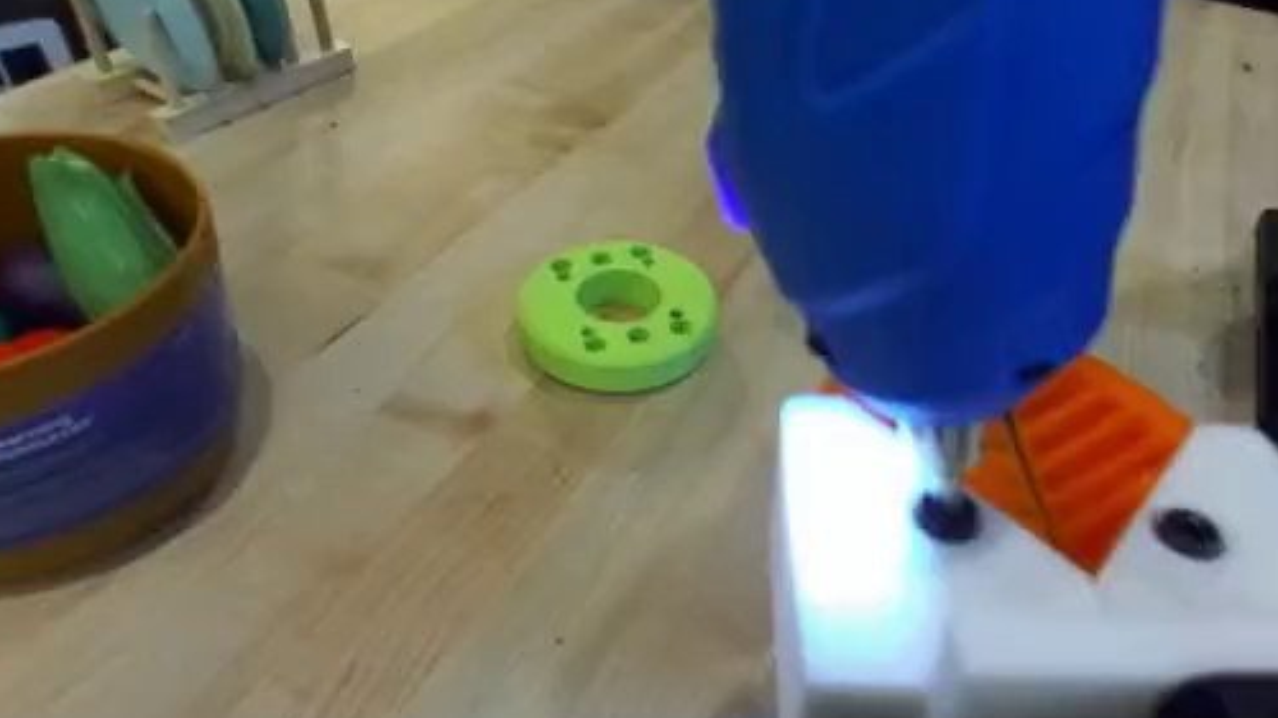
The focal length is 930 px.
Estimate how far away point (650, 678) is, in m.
0.297
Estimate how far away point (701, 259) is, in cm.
47.8
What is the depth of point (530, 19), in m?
0.696
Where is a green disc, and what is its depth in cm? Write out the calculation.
Position in the image: (614, 307)
Endpoints: (520, 316), (716, 316)
Size in pixels = 716 - 520 = 196 px
True size ≈ 8.5 cm
Distance from the camera = focal length × true size / size in pixels = 930 × 8.5 / 196 = 40.3 cm
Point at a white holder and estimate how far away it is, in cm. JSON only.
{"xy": [190, 111], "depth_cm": 52.3}
